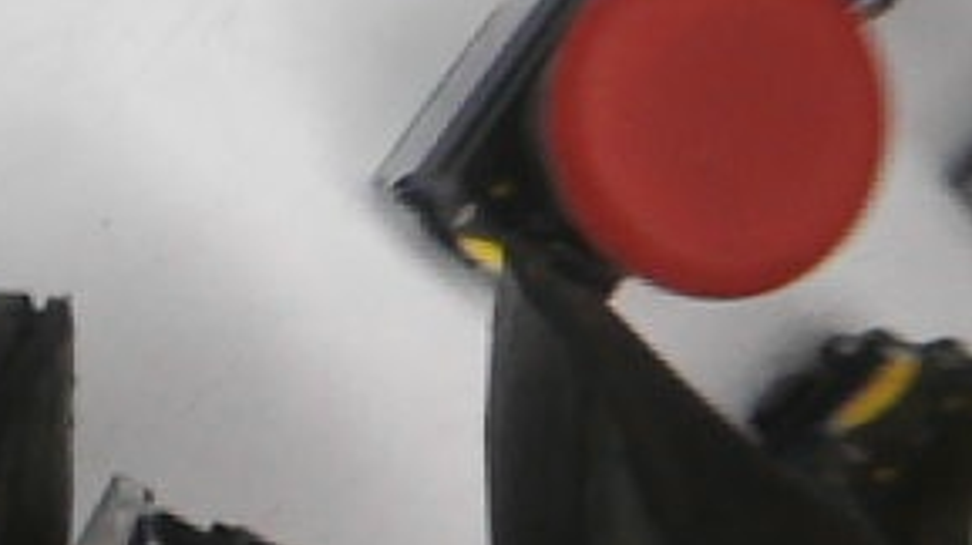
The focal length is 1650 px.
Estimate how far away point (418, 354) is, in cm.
24.3
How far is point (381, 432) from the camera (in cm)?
24.1
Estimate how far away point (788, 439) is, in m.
0.230
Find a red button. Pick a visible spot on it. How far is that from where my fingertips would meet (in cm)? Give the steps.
Where the fingertips would meet: pixel (272, 504), depth ≈ 11.6 cm
Red button: pixel (714, 85), depth ≈ 17.6 cm
Ahead = object depth - fingertip depth = 17.6 - 11.6 = 6.0 cm
Right of the fingertips ≈ 4.7 cm
Down from the fingertips ≈ -2.7 cm
Straight-line distance = √(ahead² + right² + down²) = √(6.0² + 4.7² + (-2.7)²) = 8.1 cm
